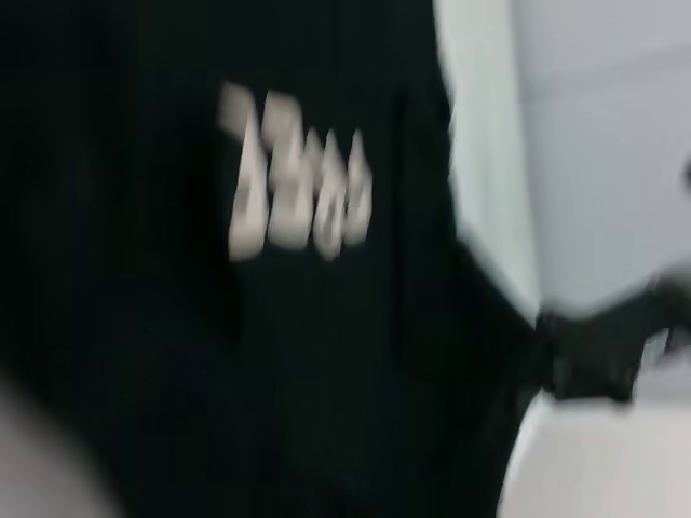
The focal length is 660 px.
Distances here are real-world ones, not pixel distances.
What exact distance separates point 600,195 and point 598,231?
0.04 meters

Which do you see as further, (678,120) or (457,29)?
(678,120)

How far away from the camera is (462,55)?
648 millimetres

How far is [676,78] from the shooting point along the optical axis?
2.456 feet

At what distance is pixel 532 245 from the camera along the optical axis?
0.85m

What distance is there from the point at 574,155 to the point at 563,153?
0.047 feet

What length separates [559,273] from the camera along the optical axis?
0.84 metres

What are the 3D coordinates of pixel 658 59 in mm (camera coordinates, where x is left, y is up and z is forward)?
(-364, 231, 755)

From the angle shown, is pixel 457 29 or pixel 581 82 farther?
pixel 581 82

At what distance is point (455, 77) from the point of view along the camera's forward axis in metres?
0.61

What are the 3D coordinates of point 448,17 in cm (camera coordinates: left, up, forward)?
(-10.3, 22.8, 61.6)

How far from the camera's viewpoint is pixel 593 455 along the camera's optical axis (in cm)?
80.3

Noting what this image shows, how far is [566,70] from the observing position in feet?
2.63

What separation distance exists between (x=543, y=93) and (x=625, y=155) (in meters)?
0.12

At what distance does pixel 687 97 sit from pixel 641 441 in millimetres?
410

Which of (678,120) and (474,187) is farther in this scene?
(678,120)

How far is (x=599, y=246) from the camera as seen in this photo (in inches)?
31.95

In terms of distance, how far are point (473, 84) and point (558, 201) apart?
228mm

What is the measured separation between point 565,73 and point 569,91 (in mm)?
21

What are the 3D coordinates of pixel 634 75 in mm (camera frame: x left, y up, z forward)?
(-343, 217, 768)

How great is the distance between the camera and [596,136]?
2.608 feet
